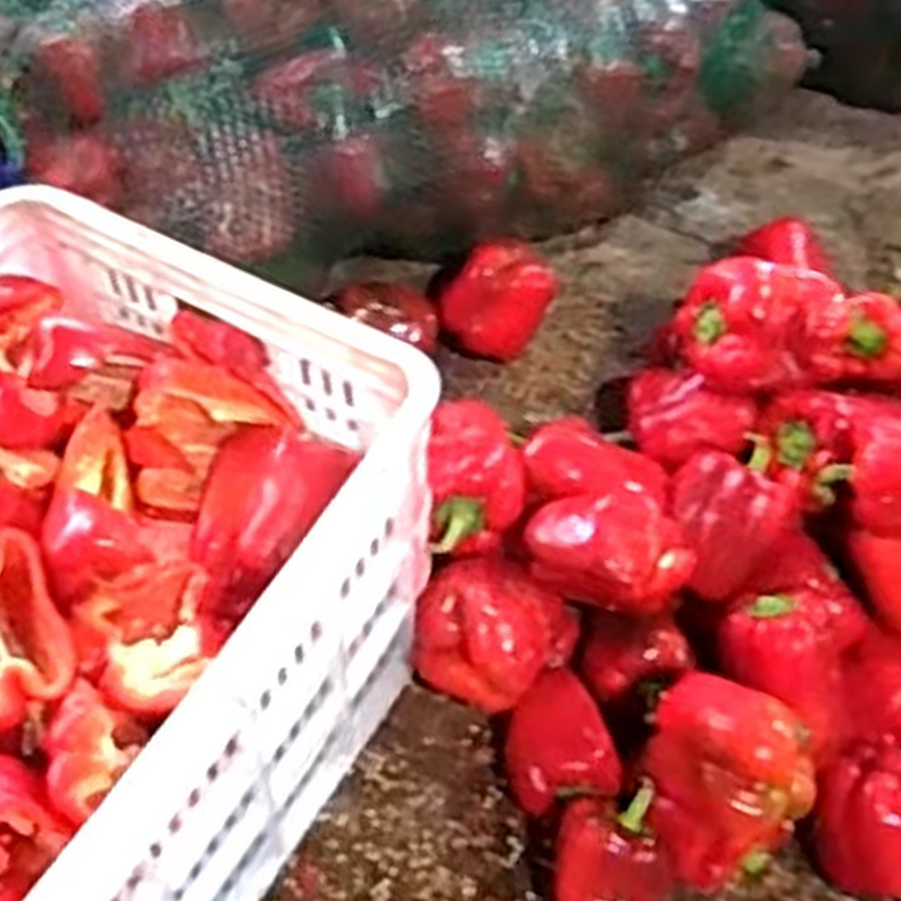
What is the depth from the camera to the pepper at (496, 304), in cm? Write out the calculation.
Edges: (524, 245), (464, 356)
Physical size parallel to the image plane ≈ 10.9 cm
Size in pixels = sqrt((524 - 464)^2 + (356 - 245)^2) = 126 px
Focal length ≈ 1200 px
Depth = focal length * physical size / size in pixels = 1200 * 10.9 / 126 = 103.8 cm
